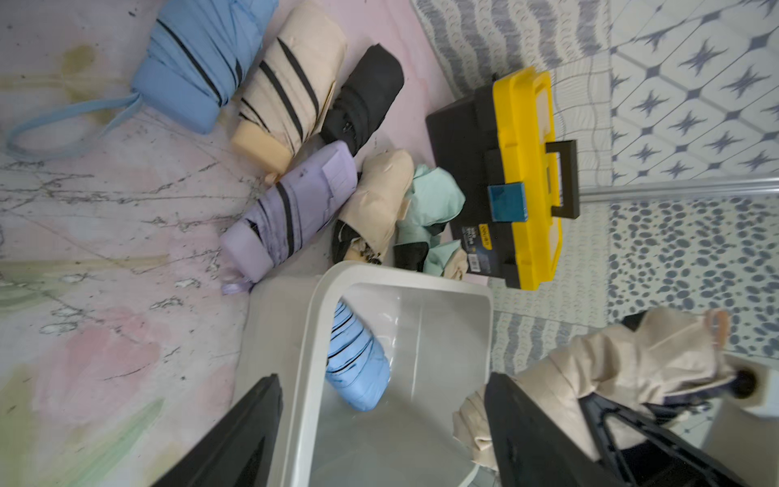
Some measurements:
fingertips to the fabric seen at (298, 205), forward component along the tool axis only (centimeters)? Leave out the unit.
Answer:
18.8
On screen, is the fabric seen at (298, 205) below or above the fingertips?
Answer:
above
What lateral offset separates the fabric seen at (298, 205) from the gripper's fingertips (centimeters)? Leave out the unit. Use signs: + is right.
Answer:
-8.3
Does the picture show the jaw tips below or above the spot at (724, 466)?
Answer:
above
